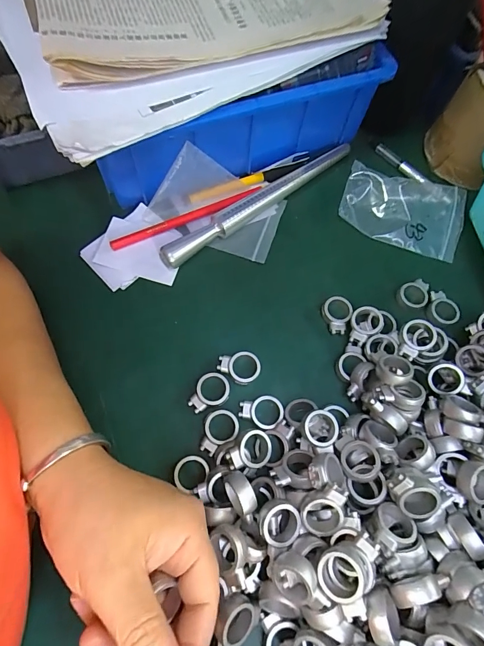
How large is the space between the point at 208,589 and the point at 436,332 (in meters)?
0.24

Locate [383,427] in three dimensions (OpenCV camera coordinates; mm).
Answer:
(105, 77, 265)

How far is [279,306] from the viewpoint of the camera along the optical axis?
0.32m

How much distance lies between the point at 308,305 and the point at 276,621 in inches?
9.04

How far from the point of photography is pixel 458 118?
1.139ft

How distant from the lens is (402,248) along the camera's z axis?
349mm

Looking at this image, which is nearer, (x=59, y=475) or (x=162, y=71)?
(x=59, y=475)

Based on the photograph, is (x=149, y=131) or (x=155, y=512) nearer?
(x=155, y=512)

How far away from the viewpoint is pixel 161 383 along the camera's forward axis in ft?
0.94

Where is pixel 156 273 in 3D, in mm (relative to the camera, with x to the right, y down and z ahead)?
(-78, -45, 325)

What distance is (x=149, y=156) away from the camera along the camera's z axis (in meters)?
0.33

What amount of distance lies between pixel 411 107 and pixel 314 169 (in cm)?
12.6

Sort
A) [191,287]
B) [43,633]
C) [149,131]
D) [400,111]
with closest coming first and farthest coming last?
[43,633]
[149,131]
[191,287]
[400,111]

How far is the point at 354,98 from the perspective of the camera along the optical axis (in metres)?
0.33

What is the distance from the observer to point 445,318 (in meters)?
0.32

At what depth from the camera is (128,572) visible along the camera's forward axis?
15.9 centimetres

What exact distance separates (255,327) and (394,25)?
0.29 metres

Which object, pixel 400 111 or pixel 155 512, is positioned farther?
pixel 400 111

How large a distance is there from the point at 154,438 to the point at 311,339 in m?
0.15

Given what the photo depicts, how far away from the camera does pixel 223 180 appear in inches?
13.92

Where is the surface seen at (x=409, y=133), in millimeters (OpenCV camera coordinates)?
(185, -209, 394)

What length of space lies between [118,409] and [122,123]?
222mm

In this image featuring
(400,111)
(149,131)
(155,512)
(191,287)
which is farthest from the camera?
(400,111)
